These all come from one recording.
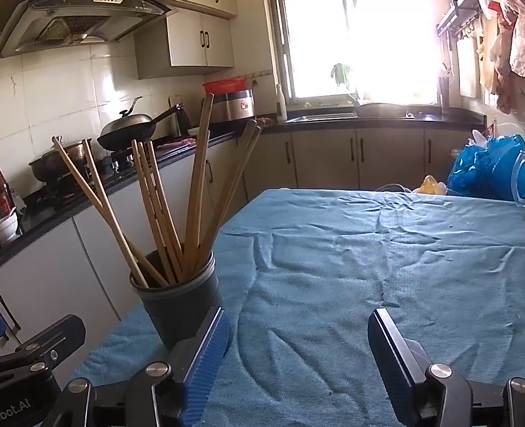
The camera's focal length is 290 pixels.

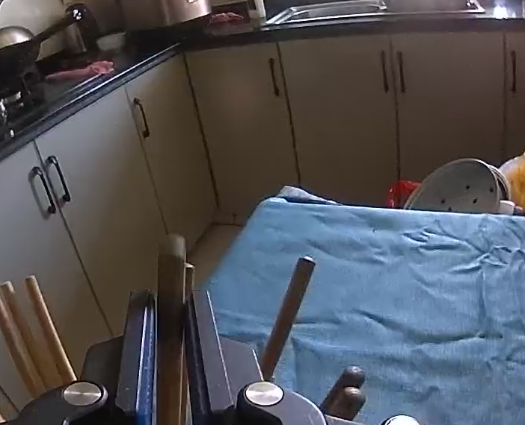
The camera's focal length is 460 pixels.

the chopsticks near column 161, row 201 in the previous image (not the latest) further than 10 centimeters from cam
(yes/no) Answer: Yes.
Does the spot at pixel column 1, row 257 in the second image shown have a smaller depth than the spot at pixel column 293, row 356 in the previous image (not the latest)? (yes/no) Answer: No.
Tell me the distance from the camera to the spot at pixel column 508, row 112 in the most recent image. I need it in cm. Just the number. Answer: 127.0
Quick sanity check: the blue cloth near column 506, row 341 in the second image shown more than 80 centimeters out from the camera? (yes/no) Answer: No.
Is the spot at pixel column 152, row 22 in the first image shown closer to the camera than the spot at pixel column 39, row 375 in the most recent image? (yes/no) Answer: No.
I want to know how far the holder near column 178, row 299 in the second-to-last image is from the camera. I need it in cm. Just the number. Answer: 22.2
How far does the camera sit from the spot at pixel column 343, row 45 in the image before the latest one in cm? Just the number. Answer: 181.6
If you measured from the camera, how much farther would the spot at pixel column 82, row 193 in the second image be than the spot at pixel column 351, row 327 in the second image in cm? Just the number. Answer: 71.9
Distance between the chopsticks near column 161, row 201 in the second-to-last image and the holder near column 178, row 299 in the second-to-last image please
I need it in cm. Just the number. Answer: 10.8
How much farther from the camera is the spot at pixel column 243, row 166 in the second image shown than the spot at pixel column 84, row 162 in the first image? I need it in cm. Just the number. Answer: 71.9
